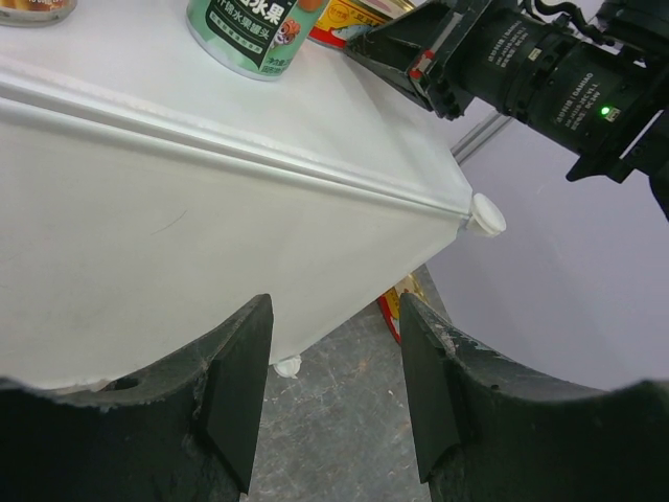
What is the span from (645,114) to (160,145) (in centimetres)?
24.5

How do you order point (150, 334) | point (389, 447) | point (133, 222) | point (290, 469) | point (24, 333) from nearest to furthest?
1. point (133, 222)
2. point (24, 333)
3. point (150, 334)
4. point (290, 469)
5. point (389, 447)

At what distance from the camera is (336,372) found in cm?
54.8

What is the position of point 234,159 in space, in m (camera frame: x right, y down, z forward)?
(-0.049, -0.042, 0.187)

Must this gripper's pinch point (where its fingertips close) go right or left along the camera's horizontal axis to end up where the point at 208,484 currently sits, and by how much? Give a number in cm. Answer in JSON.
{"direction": "left", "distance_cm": 2.3}

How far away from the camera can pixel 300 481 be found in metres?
0.436

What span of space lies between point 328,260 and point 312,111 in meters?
0.104

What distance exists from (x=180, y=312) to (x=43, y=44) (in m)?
0.188

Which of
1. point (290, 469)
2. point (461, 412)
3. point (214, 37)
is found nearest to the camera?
point (461, 412)

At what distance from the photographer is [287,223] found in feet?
0.793

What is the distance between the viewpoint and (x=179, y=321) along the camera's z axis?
0.310 metres

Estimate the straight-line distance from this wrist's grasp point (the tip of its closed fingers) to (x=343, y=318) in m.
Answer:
0.275

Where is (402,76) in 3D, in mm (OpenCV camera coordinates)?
(44, -122, 286)

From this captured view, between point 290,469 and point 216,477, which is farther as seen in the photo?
point 290,469

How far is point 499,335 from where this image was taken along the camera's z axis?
2.469ft

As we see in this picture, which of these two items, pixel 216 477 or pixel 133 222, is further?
pixel 133 222

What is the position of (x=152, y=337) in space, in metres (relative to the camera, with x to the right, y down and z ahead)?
(-0.148, 0.068, 0.317)

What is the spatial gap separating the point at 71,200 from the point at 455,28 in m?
0.242

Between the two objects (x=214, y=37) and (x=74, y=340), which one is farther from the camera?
(x=74, y=340)

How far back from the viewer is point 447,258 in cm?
84.7

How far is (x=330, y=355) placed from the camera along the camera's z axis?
559 millimetres

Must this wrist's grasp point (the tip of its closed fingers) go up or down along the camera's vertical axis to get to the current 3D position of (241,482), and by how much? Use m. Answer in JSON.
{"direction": "down", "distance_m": 0.038}

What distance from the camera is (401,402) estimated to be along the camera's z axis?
59.0 centimetres

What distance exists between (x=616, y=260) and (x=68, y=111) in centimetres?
71.9

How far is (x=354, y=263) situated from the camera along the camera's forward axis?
1.035ft

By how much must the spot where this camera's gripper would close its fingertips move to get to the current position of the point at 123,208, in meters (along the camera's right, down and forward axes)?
(-0.098, -0.039, 0.039)

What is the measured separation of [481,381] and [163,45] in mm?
217
